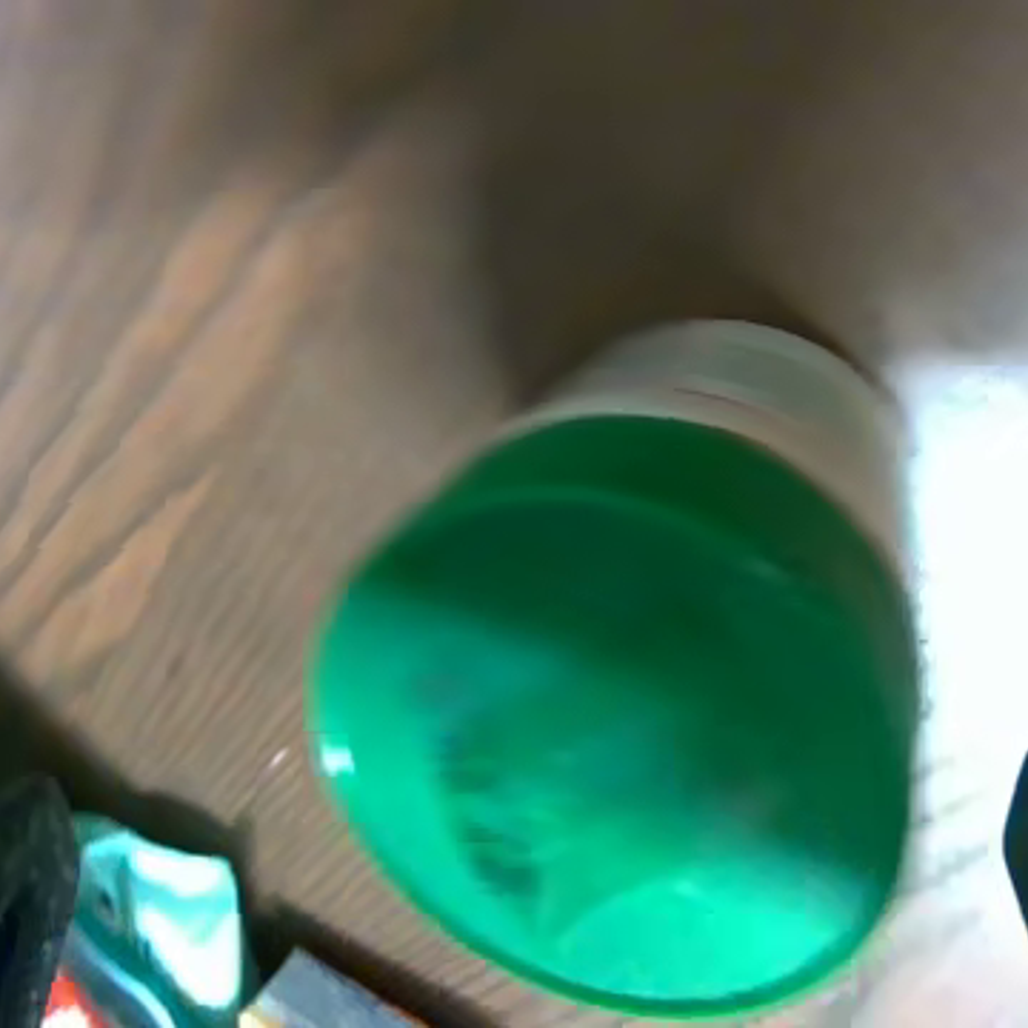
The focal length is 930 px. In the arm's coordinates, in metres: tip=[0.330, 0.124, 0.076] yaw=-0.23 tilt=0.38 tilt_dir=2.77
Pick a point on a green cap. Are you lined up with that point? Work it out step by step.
Green cap: pixel (615, 712)
Spot straight below the gripper: (520, 850)
Gap right in the image ≈ 0.010 m
Gap up in the image ≈ 0.019 m
Image right, in the arm's axes = (cos(yaw), sin(yaw)) = (cos(-0.23), sin(-0.23)) = (0.974, -0.228)
Image up, in the arm's axes = (-sin(yaw), cos(yaw)) = (0.228, 0.974)
Move = gap right × image right + gap up × image up = 0.010 × (0.974, -0.228) + 0.019 × (0.228, 0.974) = (0.014, 0.016) m
Goal = tip + move = (0.330, 0.124) + (0.014, 0.016) = (0.344, 0.140) m
Length of the move = √(0.014² + 0.016²) = 0.021 m
Lined up (within 0.02 m)? 0.021 ≥ 0.02, so no
